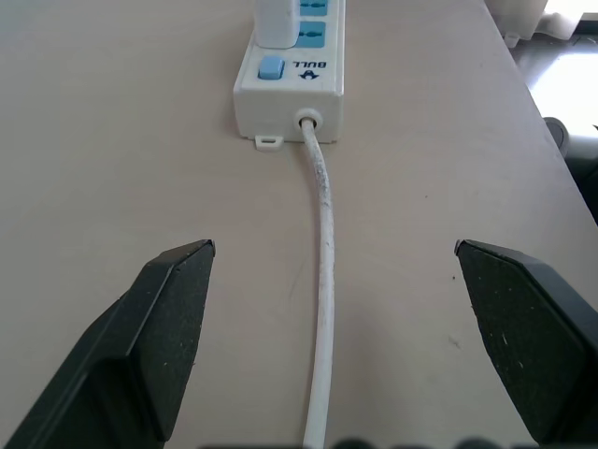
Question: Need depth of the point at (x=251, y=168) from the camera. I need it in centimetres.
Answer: 20.3

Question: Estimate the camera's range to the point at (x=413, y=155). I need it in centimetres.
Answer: 20.7

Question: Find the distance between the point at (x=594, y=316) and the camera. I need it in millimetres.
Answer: 62

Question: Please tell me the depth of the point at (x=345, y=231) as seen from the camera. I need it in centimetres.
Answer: 17.0

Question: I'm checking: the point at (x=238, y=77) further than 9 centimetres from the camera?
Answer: yep

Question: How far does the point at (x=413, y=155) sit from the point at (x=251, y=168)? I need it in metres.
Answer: 0.091

